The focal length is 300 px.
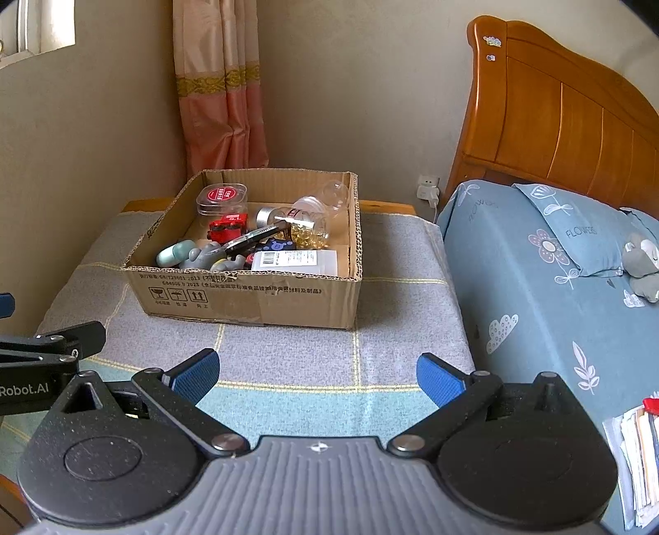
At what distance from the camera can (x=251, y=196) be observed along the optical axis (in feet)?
1.603

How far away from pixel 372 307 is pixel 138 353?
27.9 centimetres

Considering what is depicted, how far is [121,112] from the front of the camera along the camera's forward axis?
49.5cm

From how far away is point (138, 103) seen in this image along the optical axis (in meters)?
0.545

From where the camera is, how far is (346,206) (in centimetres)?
48.9

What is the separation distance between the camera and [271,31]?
0.776 meters

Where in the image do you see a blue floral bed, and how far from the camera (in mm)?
(536, 264), 620 mm

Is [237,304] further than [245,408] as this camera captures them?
Yes

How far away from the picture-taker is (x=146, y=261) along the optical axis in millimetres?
323

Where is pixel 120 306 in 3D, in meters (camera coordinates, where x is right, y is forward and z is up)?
(-0.257, 0.338, -0.032)

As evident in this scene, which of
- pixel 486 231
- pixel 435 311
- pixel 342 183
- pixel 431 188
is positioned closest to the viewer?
pixel 435 311

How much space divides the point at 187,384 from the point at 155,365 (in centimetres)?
23.5

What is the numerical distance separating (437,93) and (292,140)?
57.4 centimetres

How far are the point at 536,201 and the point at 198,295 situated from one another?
988 mm

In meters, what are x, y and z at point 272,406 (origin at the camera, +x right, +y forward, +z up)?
(-0.044, 0.269, -0.116)

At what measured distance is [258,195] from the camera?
1.597 ft

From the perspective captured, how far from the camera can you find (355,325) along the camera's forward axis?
0.341m

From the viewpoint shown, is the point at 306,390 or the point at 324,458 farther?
the point at 306,390

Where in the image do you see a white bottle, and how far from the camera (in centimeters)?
(295, 260), 29.5 centimeters
